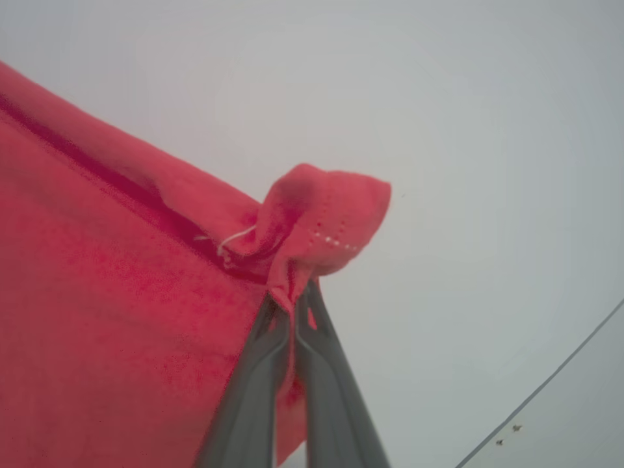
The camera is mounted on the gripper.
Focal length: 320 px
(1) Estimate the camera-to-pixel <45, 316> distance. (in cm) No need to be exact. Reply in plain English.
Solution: Depth: 15 centimeters.
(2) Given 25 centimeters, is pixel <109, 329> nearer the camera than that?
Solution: yes
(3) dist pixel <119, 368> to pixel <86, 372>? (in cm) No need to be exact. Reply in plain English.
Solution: Somewhere around 2 centimeters.
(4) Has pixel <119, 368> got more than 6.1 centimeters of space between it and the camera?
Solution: yes
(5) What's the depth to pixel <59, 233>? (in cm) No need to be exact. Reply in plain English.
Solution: Depth: 15 centimeters.
